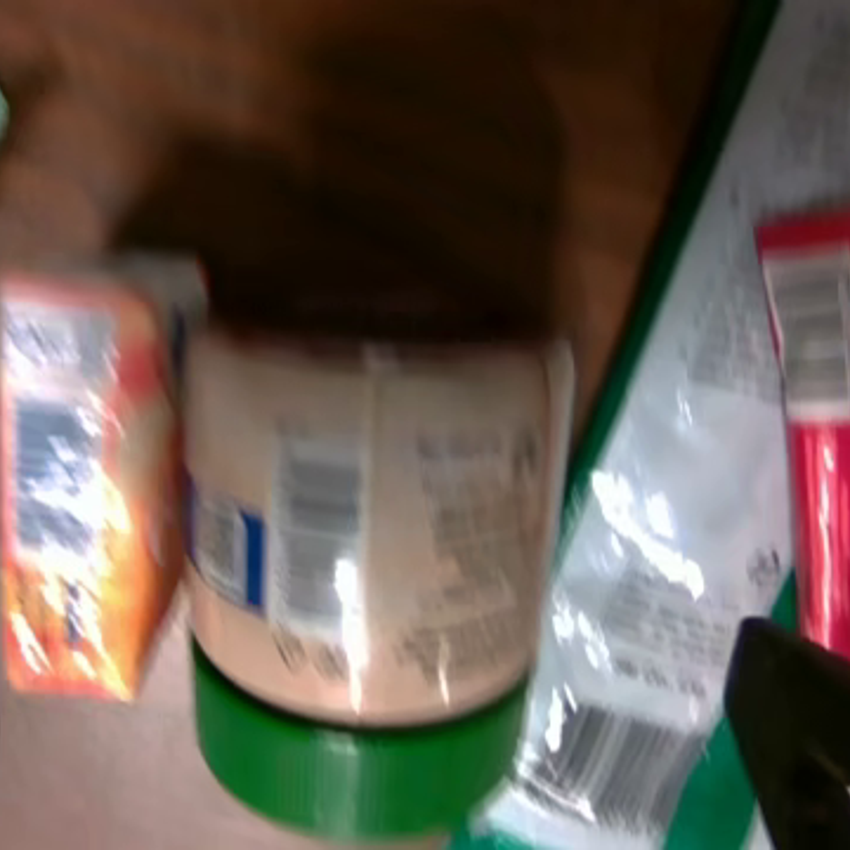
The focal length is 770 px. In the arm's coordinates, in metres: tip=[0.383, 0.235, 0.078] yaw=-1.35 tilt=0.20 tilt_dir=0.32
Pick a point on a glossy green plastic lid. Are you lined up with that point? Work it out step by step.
Glossy green plastic lid: at (350, 782)
Spot straight below the gripper: (341, 629)
Error right in the picture ≈ 0.002 m
Error up in the picture ≈ -0.028 m
Picture right, in the arm's axes = (cos(yaw), sin(yaw)) = (cos(-1.35), sin(-1.35)) = (0.219, -0.976)
Picture up, in the arm's axes = (-sin(yaw), cos(yaw)) = (0.976, 0.219)
Move = error right × picture right + error up × picture up = 0.002 × (0.219, -0.976) + (-0.028) × (0.976, 0.219) = (-0.027, -0.008) m
Goal = tip + move = (0.383, 0.235) + (-0.027, -0.008) = (0.356, 0.227) m
Distance to move = √((-0.027)² + (-0.008)²) = 0.028 m
Lined up (within 0.02 m)? 0.028 ≥ 0.02, so no
